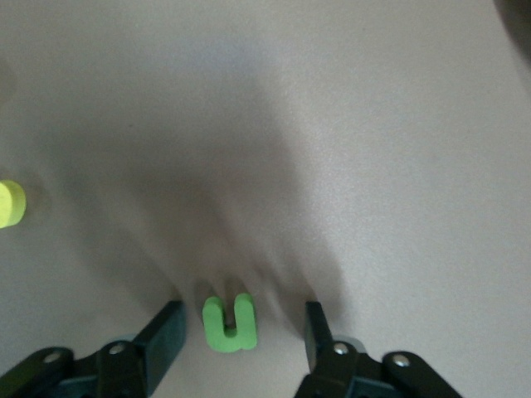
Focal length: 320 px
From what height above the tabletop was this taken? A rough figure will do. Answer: 147 millimetres
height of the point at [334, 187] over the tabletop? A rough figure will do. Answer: 0 millimetres
